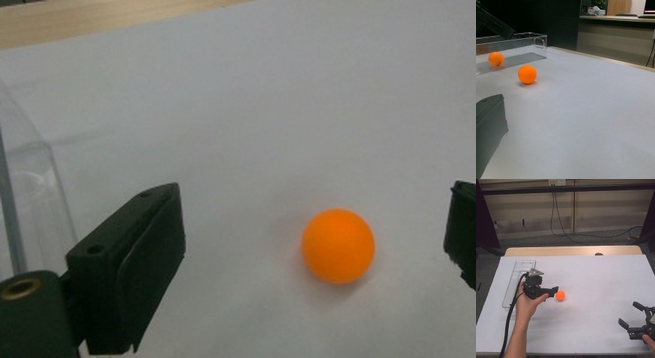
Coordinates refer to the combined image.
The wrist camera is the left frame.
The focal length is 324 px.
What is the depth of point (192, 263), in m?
0.183
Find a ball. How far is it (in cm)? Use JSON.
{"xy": [336, 245], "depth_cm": 16.5}
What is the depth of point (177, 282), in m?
0.176
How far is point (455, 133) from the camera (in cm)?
27.1
